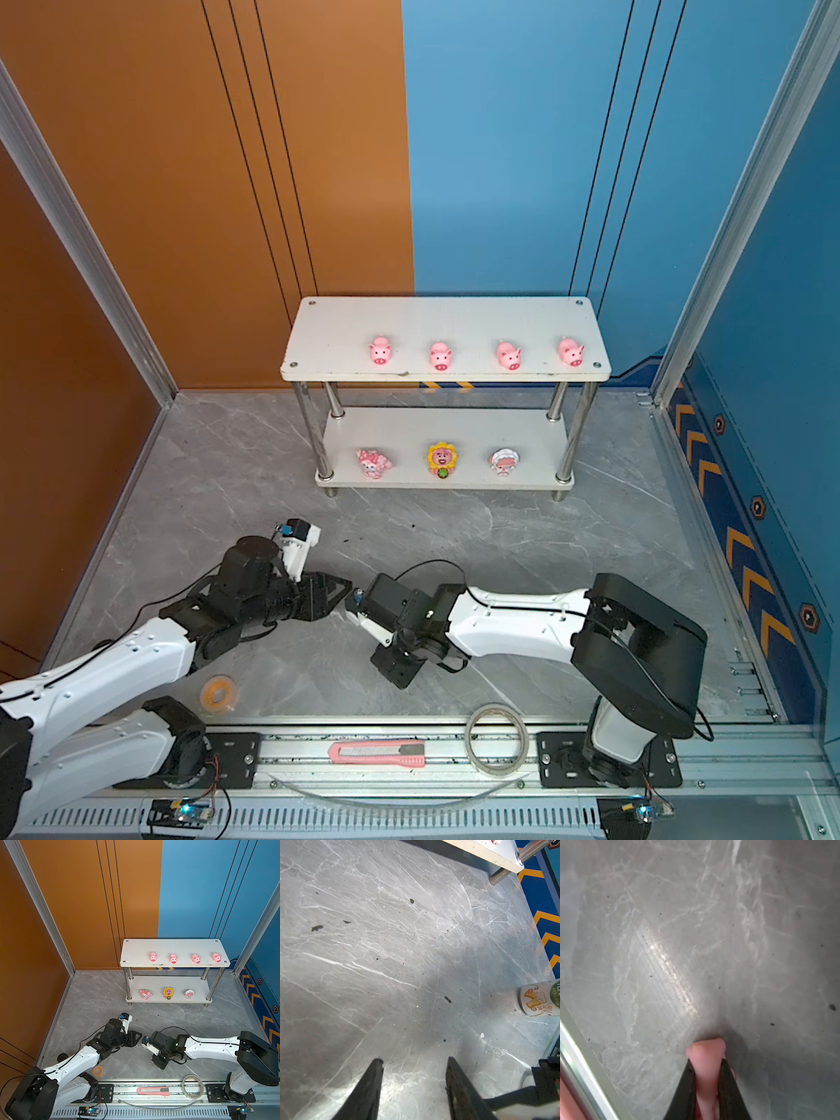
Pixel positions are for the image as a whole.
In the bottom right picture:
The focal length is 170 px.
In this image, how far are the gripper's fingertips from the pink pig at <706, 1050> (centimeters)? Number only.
1.3

